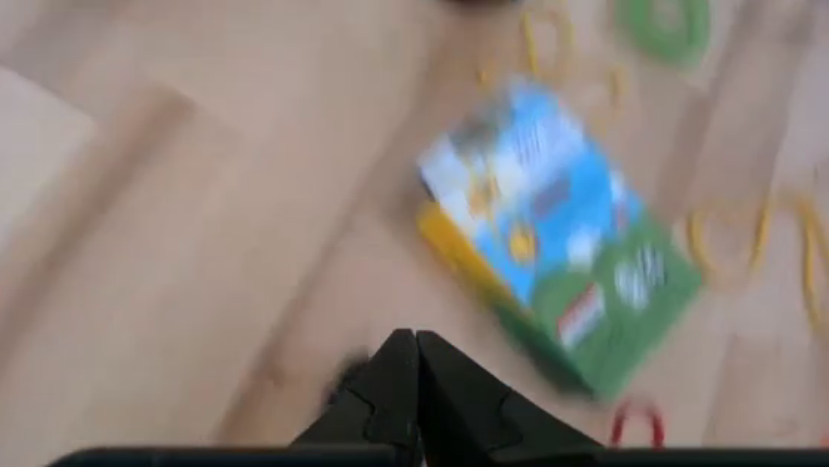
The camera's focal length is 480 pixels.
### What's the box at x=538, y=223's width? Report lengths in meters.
0.075 m

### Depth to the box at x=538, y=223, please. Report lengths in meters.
Somewhere near 0.180 m.

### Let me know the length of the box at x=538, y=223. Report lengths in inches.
Probably 4.3 in.

